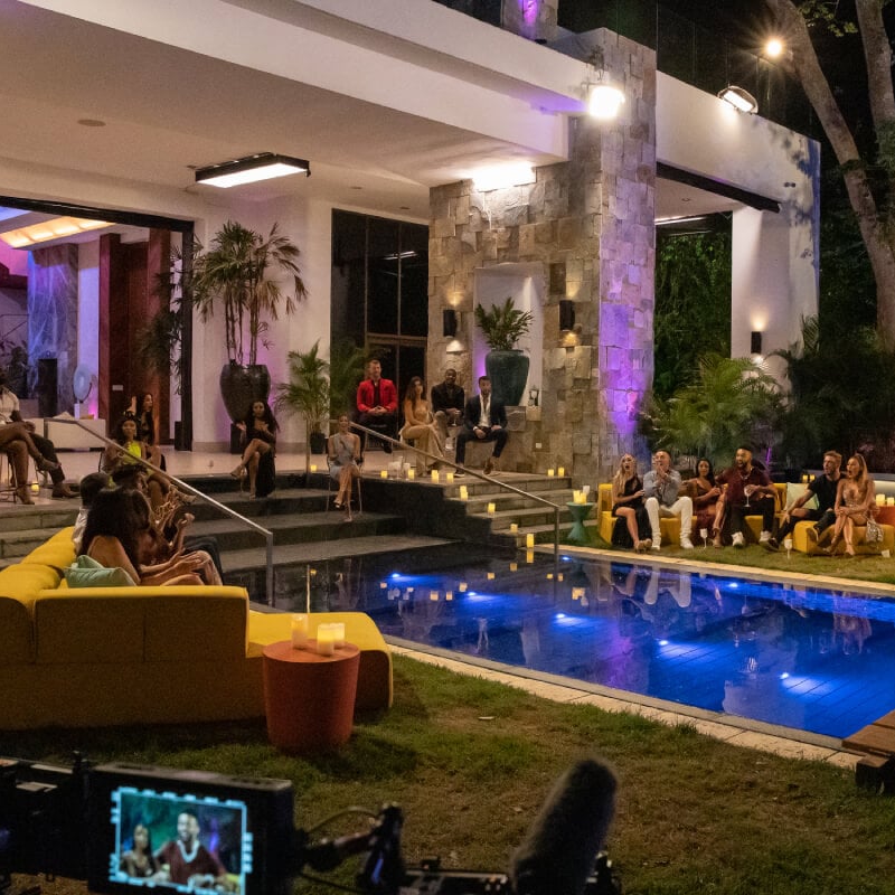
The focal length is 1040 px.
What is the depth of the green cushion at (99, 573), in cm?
481.6
